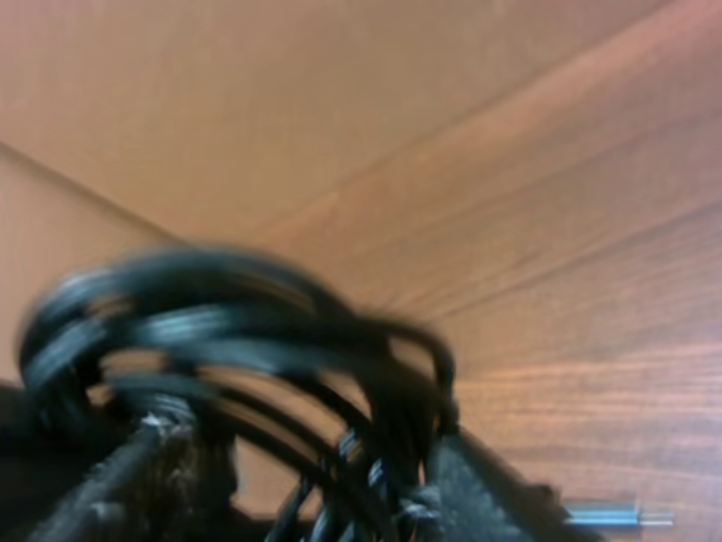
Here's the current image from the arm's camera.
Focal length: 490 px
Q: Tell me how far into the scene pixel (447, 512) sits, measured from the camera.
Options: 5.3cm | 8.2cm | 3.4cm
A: 8.2cm
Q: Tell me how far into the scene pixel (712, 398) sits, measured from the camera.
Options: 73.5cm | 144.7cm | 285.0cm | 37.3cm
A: 37.3cm
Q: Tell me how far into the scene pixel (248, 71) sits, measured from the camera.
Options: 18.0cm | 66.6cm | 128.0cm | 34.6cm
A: 66.6cm
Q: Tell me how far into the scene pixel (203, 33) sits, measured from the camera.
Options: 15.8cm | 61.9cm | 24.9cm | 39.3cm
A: 61.9cm
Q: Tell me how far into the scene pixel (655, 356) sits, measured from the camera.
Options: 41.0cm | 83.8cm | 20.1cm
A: 41.0cm
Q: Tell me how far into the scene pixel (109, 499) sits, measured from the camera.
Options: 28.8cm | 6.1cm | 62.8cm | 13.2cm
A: 6.1cm
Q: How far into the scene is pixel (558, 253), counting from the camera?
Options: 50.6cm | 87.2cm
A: 50.6cm
